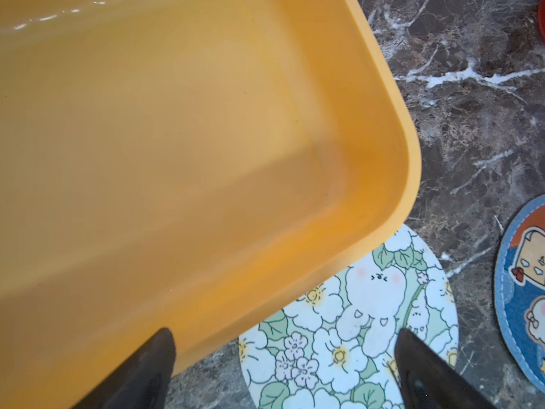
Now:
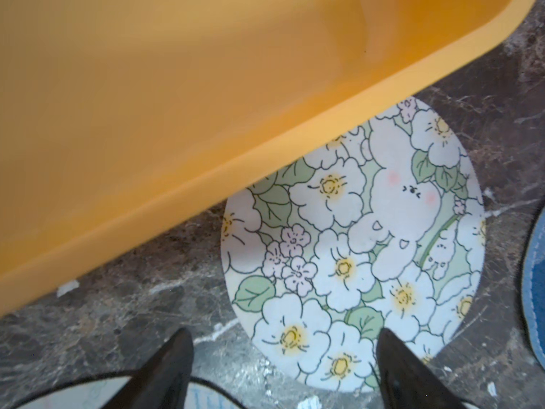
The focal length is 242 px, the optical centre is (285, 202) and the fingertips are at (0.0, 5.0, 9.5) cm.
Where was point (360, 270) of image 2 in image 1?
[353, 354]
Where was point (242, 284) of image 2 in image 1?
[263, 392]
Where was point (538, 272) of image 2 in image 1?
[510, 309]
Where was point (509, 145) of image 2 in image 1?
[452, 212]
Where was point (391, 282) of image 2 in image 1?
[382, 356]
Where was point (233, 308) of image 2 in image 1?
out of view
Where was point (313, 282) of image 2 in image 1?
[318, 375]
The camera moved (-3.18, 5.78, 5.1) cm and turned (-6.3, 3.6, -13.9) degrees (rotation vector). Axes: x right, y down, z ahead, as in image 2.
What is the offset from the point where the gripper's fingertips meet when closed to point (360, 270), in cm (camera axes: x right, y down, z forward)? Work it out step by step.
Match in image 1: (353, 354)
Lens distortion: small
Without the rotation = (353, 354) rotated by (6.3, -3.6, 13.9) degrees = (301, 327)
Disparity in x = 301 − 360 = -59 px
Pixels from centre = 301 − 285 = 16 px
Depth = (focal length × move right − pixels from centre × move ahead) ÷ disparity = (242 × (-3.18) − 16 × 5.1) ÷ (-59) = (-769.56 − 81.6) ÷ (-59) = -851.16 ÷ (-59) = 14.4 cm
Right of the camera ≈ 4.4 cm
Down from the camera ≈ 3.8 cm
From the fingertips = (right, down, depth) − fingertips = (4.4, 3.8, 14.4) − (0.0, 5.0, 9.5) = (4.4, -1.2, 4.9) cm
Would closing now pinch that exact spot? no
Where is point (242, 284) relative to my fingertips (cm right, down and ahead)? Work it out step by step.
Match in image 1: (263, 392)
Lens distortion: small, but non-square pixels can throw off triangulation
Depth ≈ 13.7 cm
Right of the camera ≈ -2.4 cm
Down from the camera ≈ 4.3 cm
From the fingertips = (right, down, depth) − fingertips = (-2.4, 4.3, 13.7) − (0.0, 5.0, 9.5) = (-2.4, -0.7, 4.2) cm
Would closing now pinch that exact spot? no
